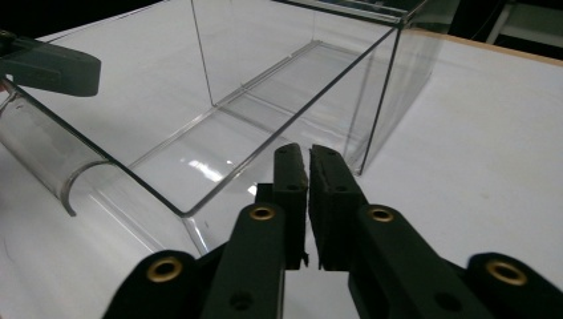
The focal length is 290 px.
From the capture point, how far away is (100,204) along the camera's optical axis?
201mm

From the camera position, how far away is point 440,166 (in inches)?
8.90

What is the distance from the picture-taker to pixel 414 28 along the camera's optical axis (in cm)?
16.3

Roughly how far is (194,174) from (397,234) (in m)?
0.183

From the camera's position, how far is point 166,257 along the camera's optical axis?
0.190 feet

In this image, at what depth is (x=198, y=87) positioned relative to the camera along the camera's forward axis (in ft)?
1.021

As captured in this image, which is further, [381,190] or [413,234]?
[381,190]

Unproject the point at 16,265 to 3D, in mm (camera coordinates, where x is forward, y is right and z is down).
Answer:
(169, -156, 62)

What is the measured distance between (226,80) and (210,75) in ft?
0.063

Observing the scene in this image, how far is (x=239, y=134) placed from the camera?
0.833 feet

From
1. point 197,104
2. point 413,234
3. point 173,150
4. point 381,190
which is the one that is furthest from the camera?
point 197,104

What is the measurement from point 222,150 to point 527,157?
25.0 centimetres

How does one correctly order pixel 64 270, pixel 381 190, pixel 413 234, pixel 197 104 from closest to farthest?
pixel 413 234, pixel 64 270, pixel 381 190, pixel 197 104

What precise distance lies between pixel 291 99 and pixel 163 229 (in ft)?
0.568

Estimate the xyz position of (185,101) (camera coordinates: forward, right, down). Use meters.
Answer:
(0.291, -0.097, -0.058)

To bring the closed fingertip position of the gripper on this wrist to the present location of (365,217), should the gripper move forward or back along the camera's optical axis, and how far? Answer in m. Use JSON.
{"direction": "back", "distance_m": 0.044}

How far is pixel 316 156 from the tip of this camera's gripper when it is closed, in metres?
0.016

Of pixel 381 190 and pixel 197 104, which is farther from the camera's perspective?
pixel 197 104

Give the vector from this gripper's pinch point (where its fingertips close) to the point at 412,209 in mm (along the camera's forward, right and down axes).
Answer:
(85, 81, 28)

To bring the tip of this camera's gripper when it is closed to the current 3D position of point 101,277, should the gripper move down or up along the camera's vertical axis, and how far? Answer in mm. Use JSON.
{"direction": "down", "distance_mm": 61}

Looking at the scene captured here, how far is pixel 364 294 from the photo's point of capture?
6.5 centimetres

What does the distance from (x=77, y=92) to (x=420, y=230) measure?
231 millimetres

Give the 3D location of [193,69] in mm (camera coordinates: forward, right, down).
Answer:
(338, -103, -105)

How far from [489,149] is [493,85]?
11.8 cm

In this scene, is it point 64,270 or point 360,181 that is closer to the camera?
point 64,270

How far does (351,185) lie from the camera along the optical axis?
80 millimetres

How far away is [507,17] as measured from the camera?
1481 millimetres
